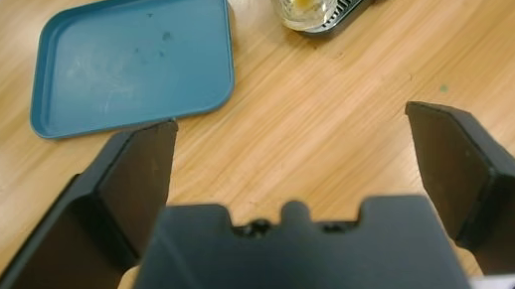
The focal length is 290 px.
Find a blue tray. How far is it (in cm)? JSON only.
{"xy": [145, 57], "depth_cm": 34.3}
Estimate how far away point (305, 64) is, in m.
0.314
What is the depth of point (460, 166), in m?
0.084
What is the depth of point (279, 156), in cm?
29.2
